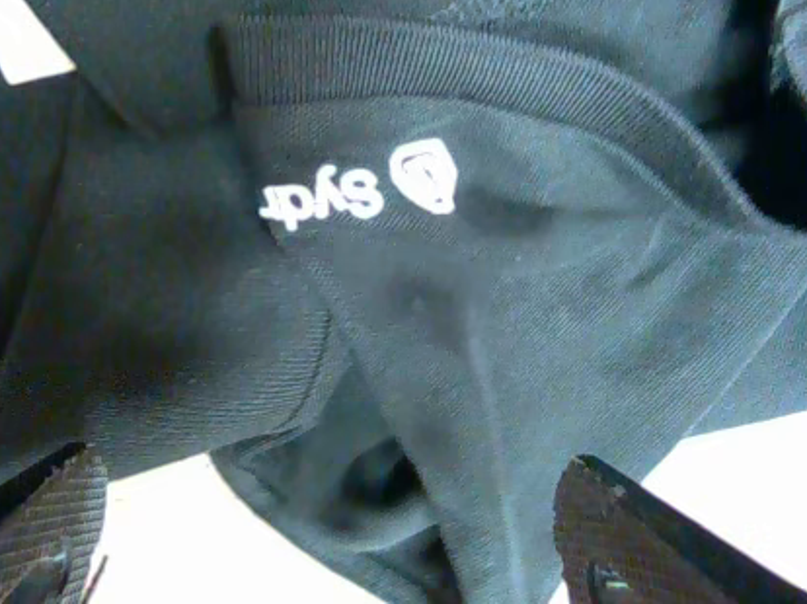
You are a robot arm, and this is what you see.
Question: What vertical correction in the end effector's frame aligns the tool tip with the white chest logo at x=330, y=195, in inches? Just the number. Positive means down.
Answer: -1.1

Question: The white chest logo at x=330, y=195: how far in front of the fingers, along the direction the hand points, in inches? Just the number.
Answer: 1.9

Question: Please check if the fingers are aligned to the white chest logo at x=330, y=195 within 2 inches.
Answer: yes

